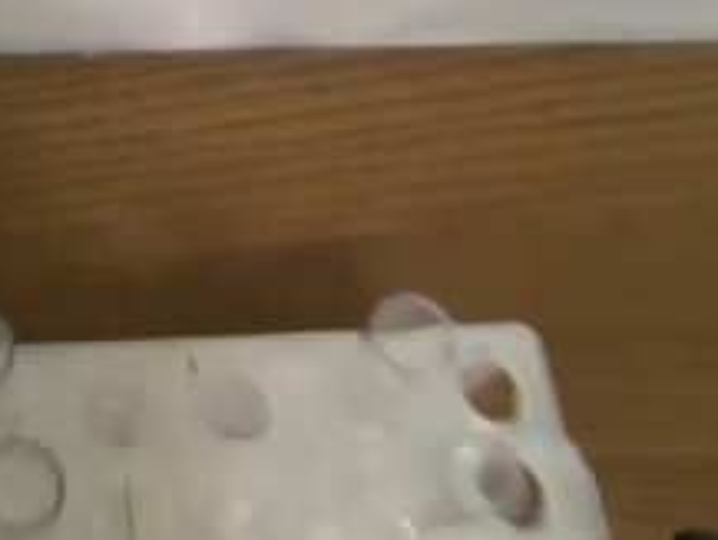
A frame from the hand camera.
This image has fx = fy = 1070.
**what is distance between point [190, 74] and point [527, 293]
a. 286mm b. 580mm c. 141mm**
c

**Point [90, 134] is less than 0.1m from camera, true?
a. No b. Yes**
a

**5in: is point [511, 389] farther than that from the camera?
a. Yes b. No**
a

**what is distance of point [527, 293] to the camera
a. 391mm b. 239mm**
a

